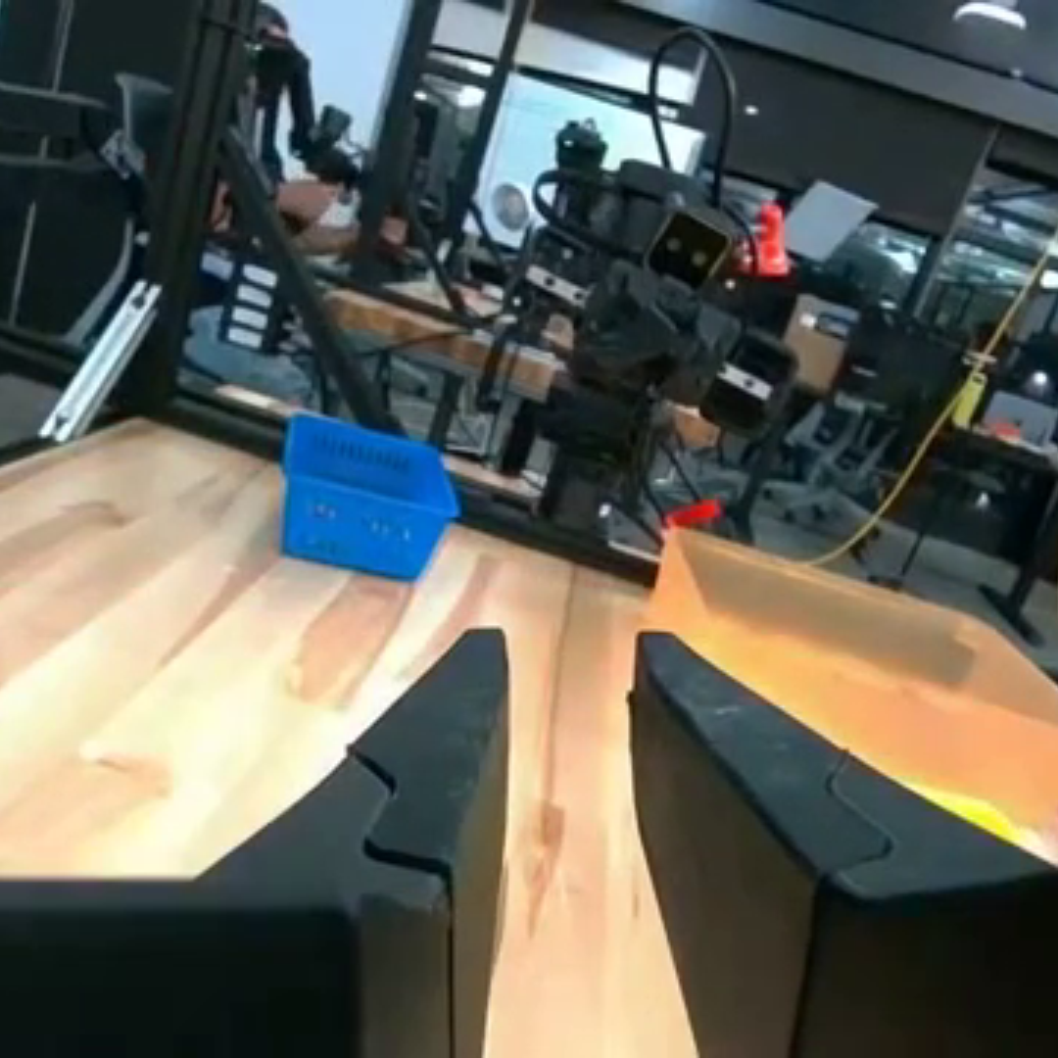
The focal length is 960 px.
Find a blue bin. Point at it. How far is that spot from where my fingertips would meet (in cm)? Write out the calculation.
Where the fingertips would meet: at (590, 688), depth ≈ 10.9 cm
Blue bin: at (368, 515), depth ≈ 59.9 cm
Forward = object depth − fingertip depth = 59.9 − 10.9 = 49.0 cm
Right of the fingertips ≈ -9.1 cm
Down from the fingertips ≈ -2.5 cm
Straight-line distance = √(forward² + right² + down²) = √(49.0² + (-9.1)² + (-2.5)²) = 49.9 cm
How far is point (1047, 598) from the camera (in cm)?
446.6
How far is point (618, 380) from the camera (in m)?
0.717
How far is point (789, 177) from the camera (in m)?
4.020
